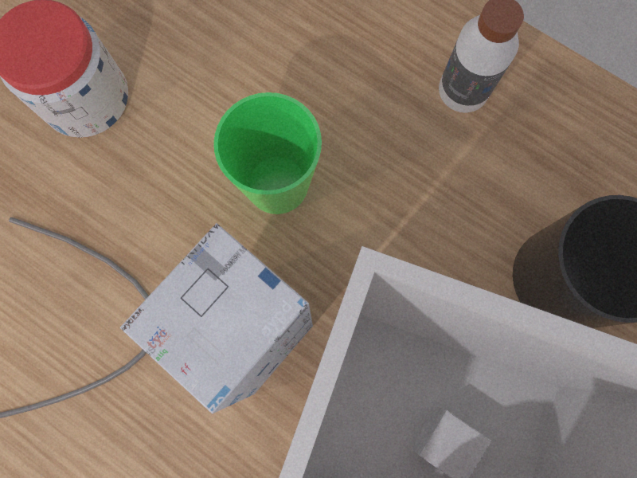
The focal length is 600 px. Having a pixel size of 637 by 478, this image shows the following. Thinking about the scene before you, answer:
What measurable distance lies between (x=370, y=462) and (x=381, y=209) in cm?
21.0

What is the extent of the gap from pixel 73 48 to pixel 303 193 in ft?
0.68

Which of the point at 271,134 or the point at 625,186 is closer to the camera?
the point at 271,134

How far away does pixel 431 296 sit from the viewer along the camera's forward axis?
301 millimetres

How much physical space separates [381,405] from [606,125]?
1.056 ft

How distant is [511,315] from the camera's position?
287mm

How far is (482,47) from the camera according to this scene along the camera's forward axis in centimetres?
45.0

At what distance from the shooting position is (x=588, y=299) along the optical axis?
504 mm

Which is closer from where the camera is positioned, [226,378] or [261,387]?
[226,378]

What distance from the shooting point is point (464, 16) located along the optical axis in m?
0.56

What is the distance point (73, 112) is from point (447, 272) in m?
0.34

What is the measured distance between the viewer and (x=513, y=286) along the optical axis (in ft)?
1.67

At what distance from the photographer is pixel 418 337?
499 millimetres

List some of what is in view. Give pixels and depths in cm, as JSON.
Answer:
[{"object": "box", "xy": [220, 322], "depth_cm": 30.8}, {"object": "block", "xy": [451, 444], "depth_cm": 44.4}]

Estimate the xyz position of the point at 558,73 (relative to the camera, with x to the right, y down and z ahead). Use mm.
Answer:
(222, -153, 551)

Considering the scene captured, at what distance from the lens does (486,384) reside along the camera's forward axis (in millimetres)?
491

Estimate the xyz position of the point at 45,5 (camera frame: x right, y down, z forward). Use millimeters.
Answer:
(-209, -179, 457)

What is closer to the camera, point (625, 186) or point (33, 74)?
point (33, 74)
